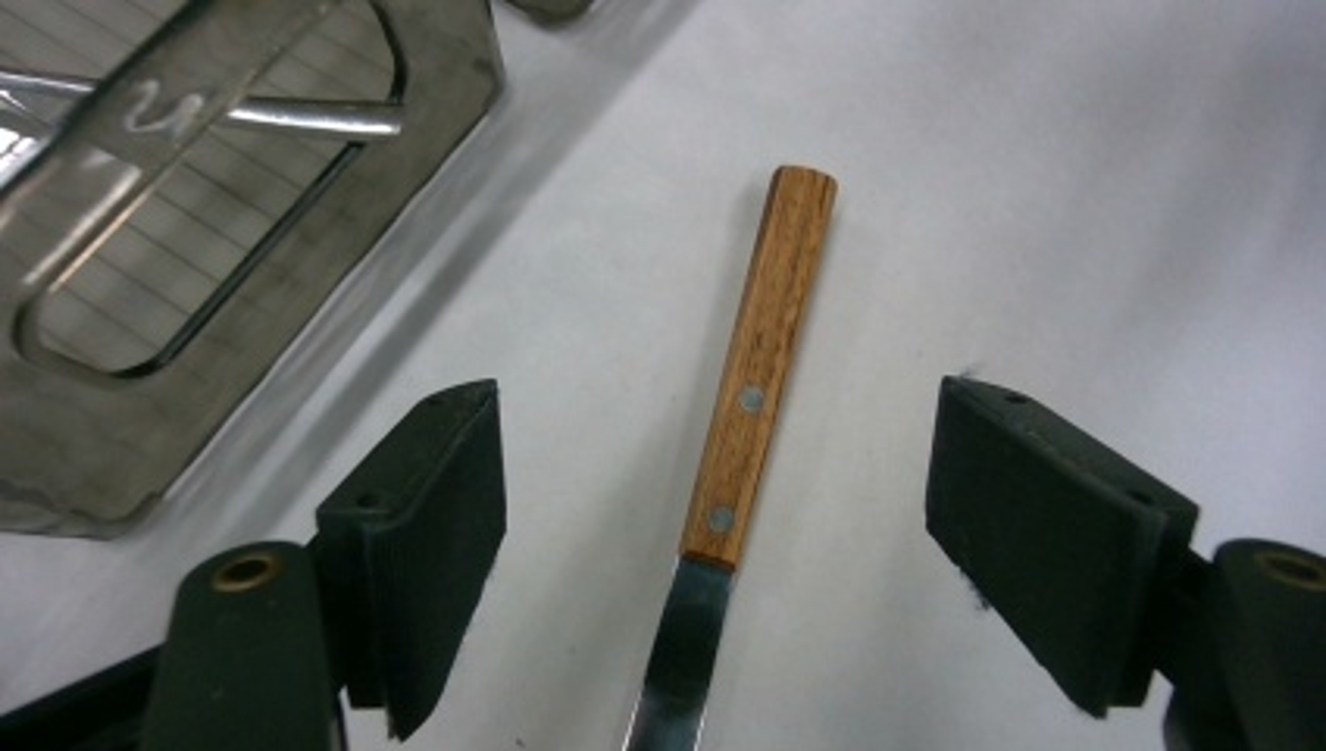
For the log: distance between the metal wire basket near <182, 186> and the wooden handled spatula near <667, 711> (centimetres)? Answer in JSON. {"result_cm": 17.4}
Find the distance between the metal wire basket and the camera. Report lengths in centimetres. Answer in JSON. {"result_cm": 17.3}
